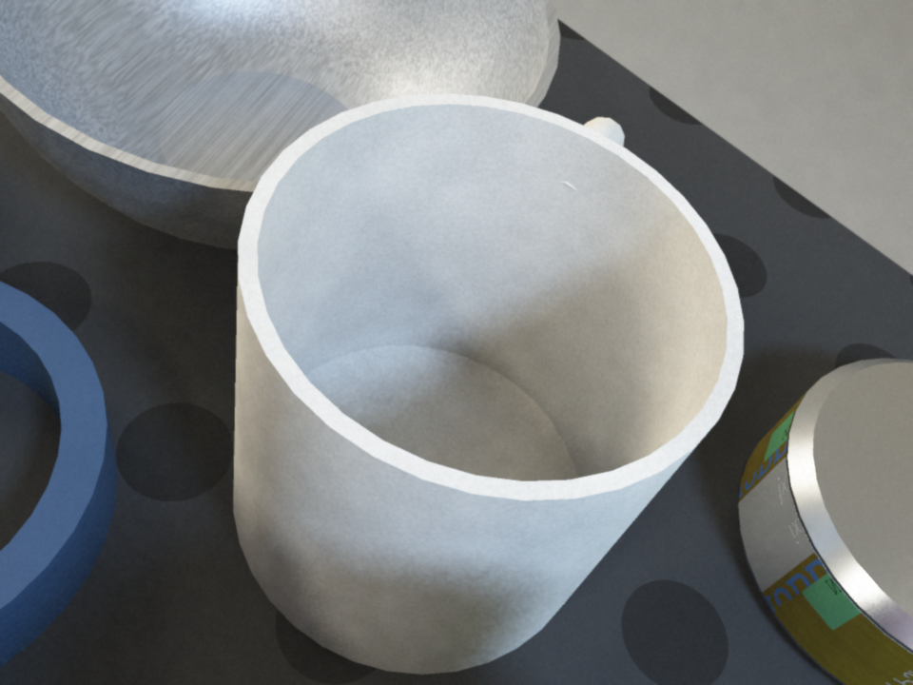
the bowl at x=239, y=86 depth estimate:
29.2 cm
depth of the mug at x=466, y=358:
24.8 cm
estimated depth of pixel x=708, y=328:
16.9 cm
